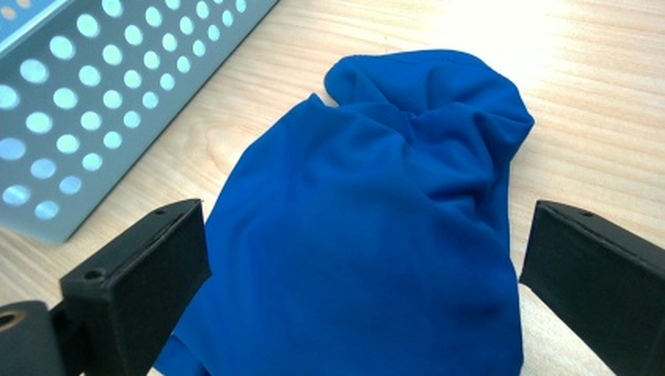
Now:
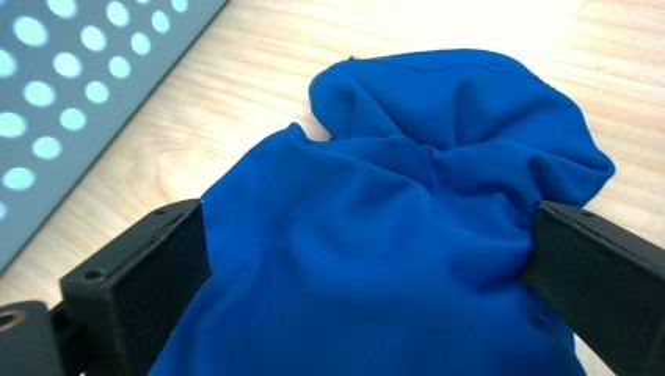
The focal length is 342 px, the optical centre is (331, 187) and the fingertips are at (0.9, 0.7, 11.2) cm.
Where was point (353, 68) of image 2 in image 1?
[357, 61]
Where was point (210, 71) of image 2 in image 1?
[248, 70]
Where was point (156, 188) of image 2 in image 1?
[206, 153]
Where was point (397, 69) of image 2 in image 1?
[388, 62]
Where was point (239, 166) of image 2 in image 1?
[272, 128]
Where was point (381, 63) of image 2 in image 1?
[378, 58]
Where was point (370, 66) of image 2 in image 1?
[369, 60]
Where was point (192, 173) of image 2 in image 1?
[233, 142]
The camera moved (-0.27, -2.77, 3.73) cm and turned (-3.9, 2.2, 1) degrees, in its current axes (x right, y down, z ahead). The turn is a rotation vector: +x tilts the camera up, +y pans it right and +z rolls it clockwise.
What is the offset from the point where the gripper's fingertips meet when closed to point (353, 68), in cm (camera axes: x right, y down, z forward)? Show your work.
In image 1: (357, 61)
Lens distortion: small
Without the rotation = (357, 61) rotated by (3.9, -2.2, -1) degrees = (342, 34)
Disparity in y = 34 - 68 = -34 px
Pixels from centre = 34 - 187 = -153 px
Depth = (focal length · move down - pixels from centre · move ahead) / disparity = (342 · (-2.77) - (-153) · 3.73) / (-34) = (-947.34 - (-570.69)) / (-34) = -376.65 / (-34) = 11.1 cm
Right of the camera = (x - centre x) · depth / focal length = (353 - 331) · 11.1 / 342 = 0.7 cm
Down from the camera = (y - centre y) · depth / focal length = (68 - 187) · 11.1 / 342 = -3.9 cm
Offset = (right, down, depth) - fingertips = (0.7, -3.9, 11.1) - (0.9, 0.7, 11.2) = (-0.2, -4.6, -0.1) cm
Would the fingertips close on that exact spot? no
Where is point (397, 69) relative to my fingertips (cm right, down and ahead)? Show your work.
In image 1: (388, 62)
Lens distortion: small
Without the rotation = (388, 62) rotated by (3.9, -2.2, -1) degrees = (374, 35)
Disparity in y = 35 - 69 = -34 px
Pixels from centre = 35 - 187 = -152 px
Depth = (focal length · move down - pixels from centre · move ahead) / disparity = (342 · (-2.77) - (-152) · 3.73) / (-34) = (-947.34 - (-566.96)) / (-34) = -380.38 / (-34) = 11.2 cm
Right of the camera = (x - centre x) · depth / focal length = (397 - 331) · 11.2 / 342 = 2.2 cm
Down from the camera = (y - centre y) · depth / focal length = (69 - 187) · 11.2 / 342 = -3.9 cm
Offset = (right, down, depth) - fingertips = (2.2, -3.9, 11.2) - (0.9, 0.7, 11.2) = (1.3, -4.6, 0.0) cm
Would the fingertips close on that exact spot? no
